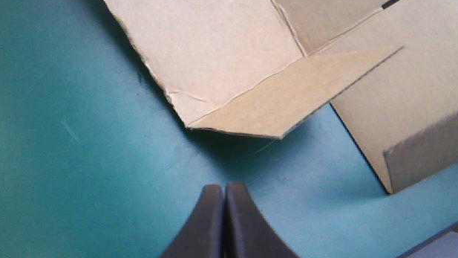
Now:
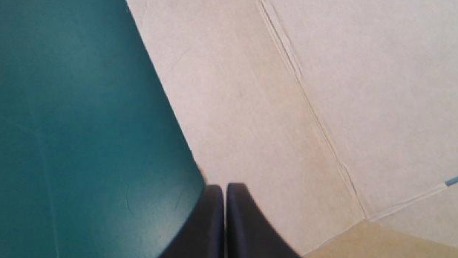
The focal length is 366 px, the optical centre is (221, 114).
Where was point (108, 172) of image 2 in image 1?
out of view
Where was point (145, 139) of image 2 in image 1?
out of view
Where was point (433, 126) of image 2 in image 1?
[309, 27]
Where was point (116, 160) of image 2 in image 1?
out of view
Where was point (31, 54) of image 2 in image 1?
out of view
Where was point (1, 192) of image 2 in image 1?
out of view
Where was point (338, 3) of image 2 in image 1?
out of view
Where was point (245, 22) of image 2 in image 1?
out of view
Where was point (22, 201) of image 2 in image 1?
out of view
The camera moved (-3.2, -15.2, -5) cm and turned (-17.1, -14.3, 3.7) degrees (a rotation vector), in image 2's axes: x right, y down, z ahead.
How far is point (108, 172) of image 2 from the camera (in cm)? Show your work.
In image 1: out of view, so can't triangulate
Estimated depth ~ 31.8 cm
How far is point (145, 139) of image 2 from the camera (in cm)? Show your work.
In image 1: out of view, so can't triangulate
Estimated depth ~ 31.3 cm
